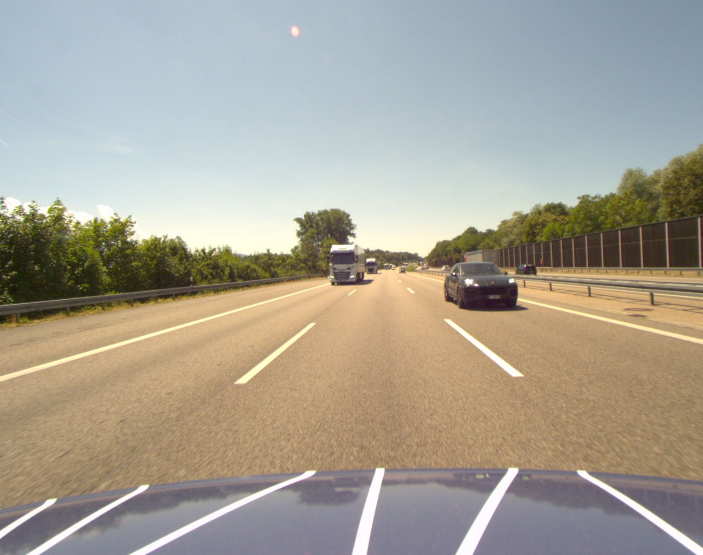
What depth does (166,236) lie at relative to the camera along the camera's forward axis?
3407 centimetres

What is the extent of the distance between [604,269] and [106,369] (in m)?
56.2

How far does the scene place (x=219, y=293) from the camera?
29953 mm

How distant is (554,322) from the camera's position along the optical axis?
34.5 feet

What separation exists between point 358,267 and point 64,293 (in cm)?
2531

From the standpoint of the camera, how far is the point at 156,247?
30.5 m

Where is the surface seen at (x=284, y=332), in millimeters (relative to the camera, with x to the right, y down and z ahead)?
(-1726, 1463, 10667)

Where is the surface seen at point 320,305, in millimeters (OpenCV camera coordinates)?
(-1263, 1267, 17914)

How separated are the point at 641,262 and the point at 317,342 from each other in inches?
1832

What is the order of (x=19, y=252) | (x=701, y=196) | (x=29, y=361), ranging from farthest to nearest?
(x=701, y=196)
(x=19, y=252)
(x=29, y=361)

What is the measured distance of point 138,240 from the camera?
28416mm

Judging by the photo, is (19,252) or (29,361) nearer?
(29,361)

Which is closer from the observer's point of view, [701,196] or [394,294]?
[394,294]

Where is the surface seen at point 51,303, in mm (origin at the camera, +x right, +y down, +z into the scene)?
(-13202, 1148, 18640)

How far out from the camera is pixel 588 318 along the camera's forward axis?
1082 centimetres

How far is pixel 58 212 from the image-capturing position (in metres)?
21.9

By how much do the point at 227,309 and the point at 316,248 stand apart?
187 feet

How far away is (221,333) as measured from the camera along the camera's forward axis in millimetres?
10970

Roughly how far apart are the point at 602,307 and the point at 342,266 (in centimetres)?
2637

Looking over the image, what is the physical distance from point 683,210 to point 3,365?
2075 inches

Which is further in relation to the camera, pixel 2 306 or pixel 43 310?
pixel 2 306

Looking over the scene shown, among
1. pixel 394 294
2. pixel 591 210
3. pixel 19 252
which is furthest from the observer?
pixel 591 210

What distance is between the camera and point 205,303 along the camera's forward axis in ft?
70.4
